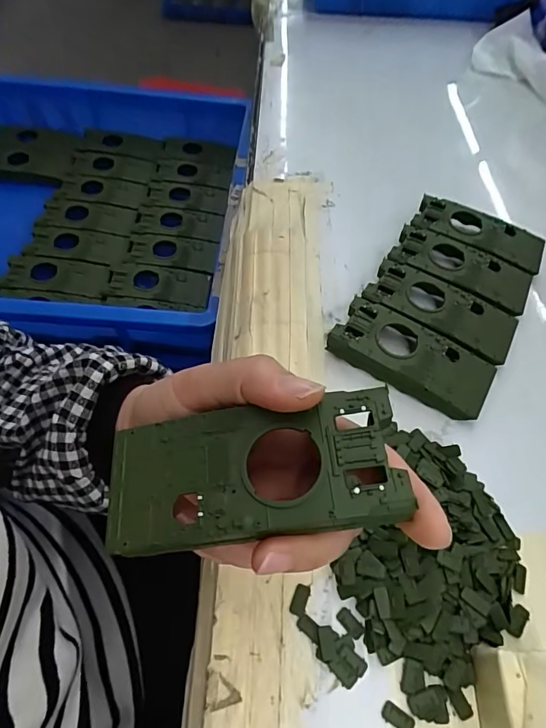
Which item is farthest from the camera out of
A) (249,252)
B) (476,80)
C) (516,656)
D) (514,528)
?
(476,80)

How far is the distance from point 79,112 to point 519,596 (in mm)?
695

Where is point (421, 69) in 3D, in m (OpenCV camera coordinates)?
(0.236, -0.468, 0.714)

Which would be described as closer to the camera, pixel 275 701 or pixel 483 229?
pixel 275 701

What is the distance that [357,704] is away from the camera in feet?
0.669

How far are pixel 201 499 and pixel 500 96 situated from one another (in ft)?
2.090

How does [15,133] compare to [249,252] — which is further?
[15,133]

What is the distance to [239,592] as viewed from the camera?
0.747 ft

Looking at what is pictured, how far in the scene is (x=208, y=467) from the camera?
159 millimetres

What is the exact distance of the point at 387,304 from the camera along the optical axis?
316 millimetres

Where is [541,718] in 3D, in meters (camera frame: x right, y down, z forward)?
(0.103, 0.137, 0.173)

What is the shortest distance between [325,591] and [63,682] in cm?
14.6

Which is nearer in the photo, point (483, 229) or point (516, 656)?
point (516, 656)

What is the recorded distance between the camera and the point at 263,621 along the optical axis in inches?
8.71

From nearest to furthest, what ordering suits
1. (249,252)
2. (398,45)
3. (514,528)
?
(514,528) < (249,252) < (398,45)

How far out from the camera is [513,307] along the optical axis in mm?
328

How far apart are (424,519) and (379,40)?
74.1 cm

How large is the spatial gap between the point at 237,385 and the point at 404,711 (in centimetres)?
16.9

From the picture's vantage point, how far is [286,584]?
0.230 m

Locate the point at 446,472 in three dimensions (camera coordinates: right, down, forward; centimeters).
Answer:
(10.0, 6.3, 25.9)

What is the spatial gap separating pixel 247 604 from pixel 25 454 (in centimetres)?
15.3

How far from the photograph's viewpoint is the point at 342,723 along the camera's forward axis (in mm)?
200

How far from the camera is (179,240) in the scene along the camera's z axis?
50.0 centimetres
